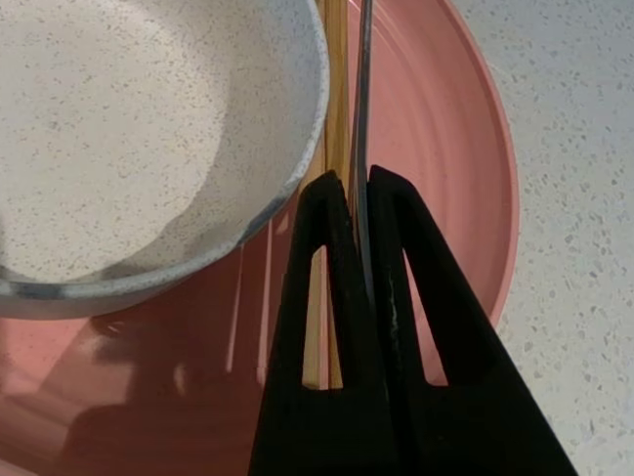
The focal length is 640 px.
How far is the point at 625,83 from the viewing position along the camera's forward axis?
29.7 centimetres

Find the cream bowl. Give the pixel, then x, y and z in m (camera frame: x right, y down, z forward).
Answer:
(10, 82), at (-0.080, -0.040, 0.162)

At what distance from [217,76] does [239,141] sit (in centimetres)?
2.1

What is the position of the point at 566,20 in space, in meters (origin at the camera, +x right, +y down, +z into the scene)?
(0.115, -0.101, 0.293)

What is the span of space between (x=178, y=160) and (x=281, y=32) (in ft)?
0.151

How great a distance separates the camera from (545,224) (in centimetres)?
24.4

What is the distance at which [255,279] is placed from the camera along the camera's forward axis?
0.580 feet

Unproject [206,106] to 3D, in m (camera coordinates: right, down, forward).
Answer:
(-0.032, -0.038, 0.182)

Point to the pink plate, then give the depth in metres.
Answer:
(440, 159), 0.210 metres

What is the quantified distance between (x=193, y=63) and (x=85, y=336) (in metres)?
0.083

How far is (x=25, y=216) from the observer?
15.5 centimetres

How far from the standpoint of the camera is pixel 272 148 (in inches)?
6.28

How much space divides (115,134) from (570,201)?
17.8 cm

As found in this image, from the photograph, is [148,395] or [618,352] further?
[618,352]

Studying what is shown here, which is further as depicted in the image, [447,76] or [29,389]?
[447,76]

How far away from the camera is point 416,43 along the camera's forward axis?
0.724 ft

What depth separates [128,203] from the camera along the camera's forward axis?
6.53 inches

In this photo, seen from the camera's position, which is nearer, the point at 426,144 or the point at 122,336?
the point at 122,336

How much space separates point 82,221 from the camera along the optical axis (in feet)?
0.524

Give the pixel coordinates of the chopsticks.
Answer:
[327, 13]
